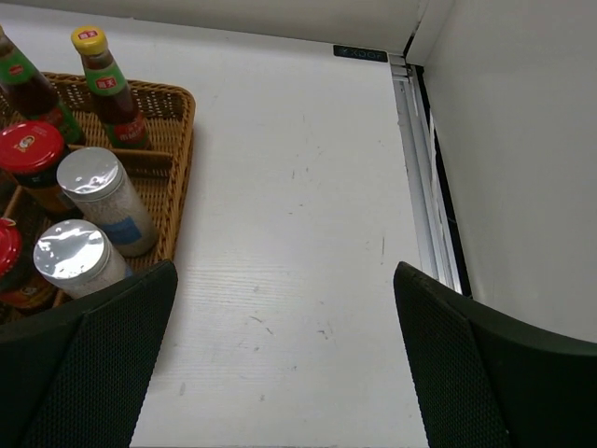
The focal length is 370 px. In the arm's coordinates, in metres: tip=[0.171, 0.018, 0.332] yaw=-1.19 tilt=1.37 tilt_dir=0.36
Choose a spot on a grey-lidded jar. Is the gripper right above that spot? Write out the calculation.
Grey-lidded jar: at (91, 176)
Spot straight below the gripper: (260, 368)
Error right in the image ≈ -0.174 m
Error up in the image ≈ 0.148 m
Image right, in the arm's axes = (cos(yaw), sin(yaw)) = (cos(-1.19), sin(-1.19)) = (0.372, -0.928)
Image up, in the arm's axes = (-sin(yaw), cos(yaw)) = (0.928, 0.372)
Move = error right × image right + error up × image up = -0.174 × (0.372, -0.928) + 0.148 × (0.928, 0.372) = (0.073, 0.217) m
Goal = tip + move = (0.171, 0.018) + (0.073, 0.217) = (0.244, 0.235) m
Length of the move = √(0.073² + 0.217²) = 0.229 m
Lined up (within 0.02 m)? 0.229 ≥ 0.02, so no
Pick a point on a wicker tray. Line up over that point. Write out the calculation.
Wicker tray: at (159, 172)
Spot straight below the gripper: (260, 368)
Error right in the image ≈ -0.159 m
Error up in the image ≈ 0.256 m
Image right, in the arm's axes = (cos(yaw), sin(yaw)) = (cos(-1.19), sin(-1.19)) = (0.372, -0.928)
Image up, in the arm's axes = (-sin(yaw), cos(yaw)) = (0.928, 0.372)
Move = error right × image right + error up × image up = -0.159 × (0.372, -0.928) + 0.256 × (0.928, 0.372) = (0.178, 0.243) m
Goal = tip + move = (0.171, 0.018) + (0.178, 0.243) = (0.349, 0.261) m
Length of the move = √(0.178² + 0.243²) = 0.301 m
Lined up before the move (within 0.02 m)? 0.301 ≥ 0.02, so no
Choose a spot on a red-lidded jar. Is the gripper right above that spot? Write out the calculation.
Red-lidded jar: at (34, 149)
Spot straight below the gripper: (260, 368)
Error right in the image ≈ -0.247 m
Error up in the image ≈ 0.186 m
Image right, in the arm's axes = (cos(yaw), sin(yaw)) = (cos(-1.19), sin(-1.19)) = (0.372, -0.928)
Image up, in the arm's axes = (-sin(yaw), cos(yaw)) = (0.928, 0.372)
Move = error right × image right + error up × image up = -0.247 × (0.372, -0.928) + 0.186 × (0.928, 0.372) = (0.081, 0.298) m
Goal = tip + move = (0.171, 0.018) + (0.081, 0.298) = (0.252, 0.316) m
Length of the move = √(0.081² + 0.298²) = 0.309 m
Lined up (within 0.02 m)? 0.309 ≥ 0.02, so no
